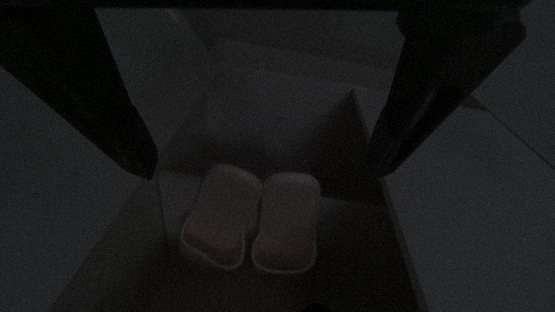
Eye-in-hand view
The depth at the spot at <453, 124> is 42.0 cm.
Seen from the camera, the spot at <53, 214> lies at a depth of 18.7 cm.
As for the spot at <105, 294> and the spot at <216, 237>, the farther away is the spot at <216, 237>.
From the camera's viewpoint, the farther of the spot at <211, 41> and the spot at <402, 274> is the spot at <211, 41>.
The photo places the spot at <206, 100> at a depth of 45.3 cm.
